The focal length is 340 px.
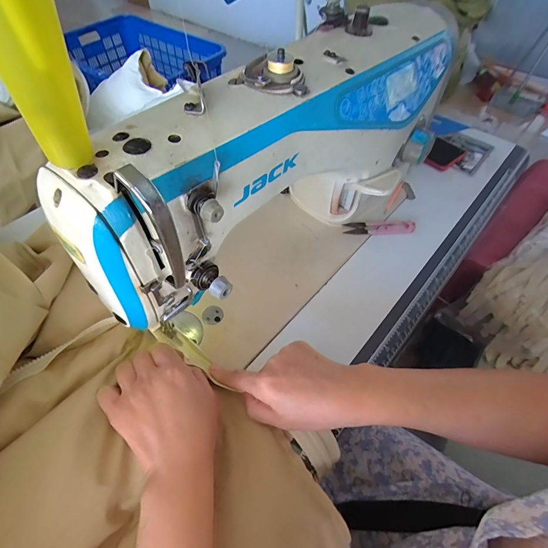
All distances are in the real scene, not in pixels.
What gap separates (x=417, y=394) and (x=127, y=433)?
23.9 centimetres

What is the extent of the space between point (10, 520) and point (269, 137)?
32.3 cm

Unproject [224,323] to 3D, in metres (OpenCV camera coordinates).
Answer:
(-0.057, 0.058, 0.392)

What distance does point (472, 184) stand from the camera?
55.3 cm

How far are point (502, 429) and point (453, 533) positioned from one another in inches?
6.20

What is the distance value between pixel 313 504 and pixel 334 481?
20.7cm

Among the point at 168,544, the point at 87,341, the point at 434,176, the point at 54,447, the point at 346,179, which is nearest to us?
the point at 168,544

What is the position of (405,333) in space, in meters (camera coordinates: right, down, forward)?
(0.158, 0.071, 0.403)

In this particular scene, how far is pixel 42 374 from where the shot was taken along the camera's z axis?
12.16 inches

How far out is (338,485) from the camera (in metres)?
0.462

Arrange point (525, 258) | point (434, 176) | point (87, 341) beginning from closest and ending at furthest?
point (87, 341) → point (434, 176) → point (525, 258)

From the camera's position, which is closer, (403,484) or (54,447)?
(54,447)

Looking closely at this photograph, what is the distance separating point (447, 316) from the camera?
74.8cm

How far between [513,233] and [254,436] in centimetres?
82.9

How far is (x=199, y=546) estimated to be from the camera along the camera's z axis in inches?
8.58

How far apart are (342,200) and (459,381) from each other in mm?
266

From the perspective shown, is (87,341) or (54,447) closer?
(54,447)

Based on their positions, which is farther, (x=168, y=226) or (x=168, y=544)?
(x=168, y=544)

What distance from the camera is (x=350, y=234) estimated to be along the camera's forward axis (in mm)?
474

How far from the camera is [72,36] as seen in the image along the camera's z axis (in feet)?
5.925

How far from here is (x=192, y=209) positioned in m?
0.223

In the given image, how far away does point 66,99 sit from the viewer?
0.585 feet

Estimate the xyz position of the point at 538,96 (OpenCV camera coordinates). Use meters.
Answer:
(1.519, -1.016, 1.929)
